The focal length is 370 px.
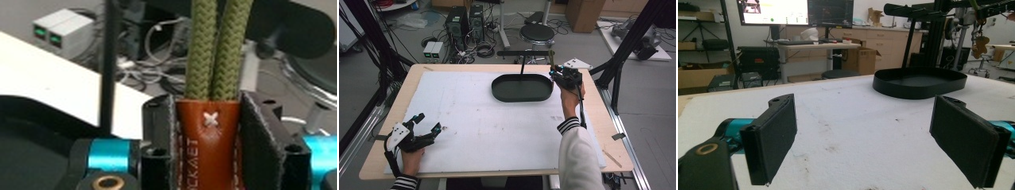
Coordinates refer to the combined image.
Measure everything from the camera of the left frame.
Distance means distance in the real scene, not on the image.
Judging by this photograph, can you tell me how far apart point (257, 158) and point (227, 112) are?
0.013 metres

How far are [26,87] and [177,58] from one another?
1391mm

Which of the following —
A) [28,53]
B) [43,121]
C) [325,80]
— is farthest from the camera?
[325,80]

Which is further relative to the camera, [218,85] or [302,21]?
[302,21]

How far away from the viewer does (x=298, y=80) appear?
965 millimetres

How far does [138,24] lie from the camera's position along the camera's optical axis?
5.323 feet

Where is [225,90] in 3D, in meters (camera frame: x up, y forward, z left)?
(0.001, 0.086, -0.013)

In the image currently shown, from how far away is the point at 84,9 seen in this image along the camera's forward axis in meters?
2.046

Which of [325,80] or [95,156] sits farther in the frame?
[325,80]

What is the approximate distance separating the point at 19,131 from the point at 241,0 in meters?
0.299

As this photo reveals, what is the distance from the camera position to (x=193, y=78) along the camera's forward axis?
0.086m

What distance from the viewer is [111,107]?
0.278m

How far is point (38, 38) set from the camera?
1.556 m

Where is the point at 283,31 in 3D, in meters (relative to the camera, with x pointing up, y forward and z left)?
(0.031, 0.181, -0.056)

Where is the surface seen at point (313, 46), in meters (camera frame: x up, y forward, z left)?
(0.023, 0.178, -0.070)

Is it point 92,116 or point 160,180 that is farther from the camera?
point 92,116

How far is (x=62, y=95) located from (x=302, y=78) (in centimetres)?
71.6

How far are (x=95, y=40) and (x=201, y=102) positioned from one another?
1655mm

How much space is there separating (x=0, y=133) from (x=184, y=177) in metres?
0.294

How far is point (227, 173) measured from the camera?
0.087 m

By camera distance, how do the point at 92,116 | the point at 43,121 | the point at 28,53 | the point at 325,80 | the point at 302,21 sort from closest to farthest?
the point at 302,21, the point at 43,121, the point at 92,116, the point at 28,53, the point at 325,80

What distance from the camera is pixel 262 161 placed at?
76mm

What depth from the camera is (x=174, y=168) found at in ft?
0.249
